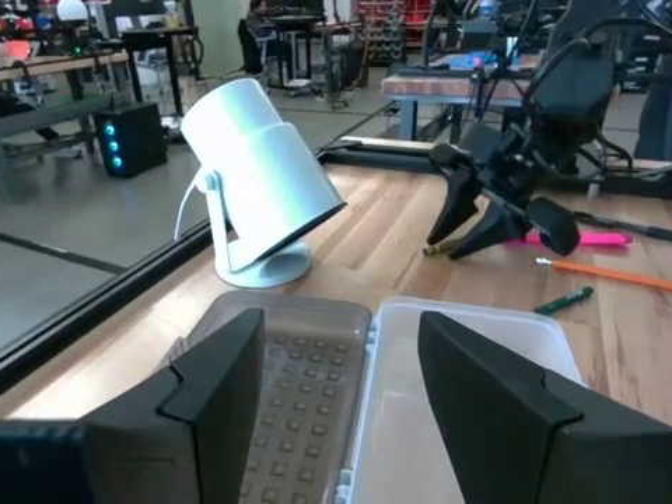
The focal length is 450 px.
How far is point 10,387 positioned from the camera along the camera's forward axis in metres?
0.329

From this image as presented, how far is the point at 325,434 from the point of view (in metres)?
0.291

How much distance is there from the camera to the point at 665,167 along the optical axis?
2.108 feet

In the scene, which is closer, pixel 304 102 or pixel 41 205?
pixel 41 205

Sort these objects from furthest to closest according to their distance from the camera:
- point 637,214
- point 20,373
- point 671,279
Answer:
point 637,214
point 671,279
point 20,373

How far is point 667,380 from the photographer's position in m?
0.338

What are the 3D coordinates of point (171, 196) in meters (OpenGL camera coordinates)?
(-1.221, 0.409, -3.293)

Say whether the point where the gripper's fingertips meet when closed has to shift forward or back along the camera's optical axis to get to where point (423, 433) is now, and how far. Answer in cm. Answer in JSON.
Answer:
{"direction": "forward", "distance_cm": 18.3}

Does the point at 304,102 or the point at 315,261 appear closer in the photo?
the point at 315,261

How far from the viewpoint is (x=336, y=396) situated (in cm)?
32.1

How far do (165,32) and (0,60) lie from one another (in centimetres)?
179.9

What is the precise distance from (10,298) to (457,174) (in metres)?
2.397

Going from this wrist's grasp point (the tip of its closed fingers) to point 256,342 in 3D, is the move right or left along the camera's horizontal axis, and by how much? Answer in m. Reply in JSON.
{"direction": "left", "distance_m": 0.019}

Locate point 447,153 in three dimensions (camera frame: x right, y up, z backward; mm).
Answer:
(128, 115, -536)

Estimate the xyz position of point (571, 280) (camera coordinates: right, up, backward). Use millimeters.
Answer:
(233, -29, -461)

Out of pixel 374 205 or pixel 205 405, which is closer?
pixel 205 405

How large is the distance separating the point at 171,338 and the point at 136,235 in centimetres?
259.3

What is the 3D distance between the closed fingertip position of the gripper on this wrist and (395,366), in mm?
252

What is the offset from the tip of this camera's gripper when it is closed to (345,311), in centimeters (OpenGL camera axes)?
(0.4, -3.2, -28.5)

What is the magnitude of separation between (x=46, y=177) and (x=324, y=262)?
13.531ft

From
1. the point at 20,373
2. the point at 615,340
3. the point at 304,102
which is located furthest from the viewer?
the point at 304,102

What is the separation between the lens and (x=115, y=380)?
1.111ft

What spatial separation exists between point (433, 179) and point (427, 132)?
1.395 meters

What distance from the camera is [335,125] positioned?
4.328m

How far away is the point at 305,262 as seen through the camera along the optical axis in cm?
49.2

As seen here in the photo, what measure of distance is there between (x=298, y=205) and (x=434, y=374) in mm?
316

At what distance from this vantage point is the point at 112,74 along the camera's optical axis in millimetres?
4103
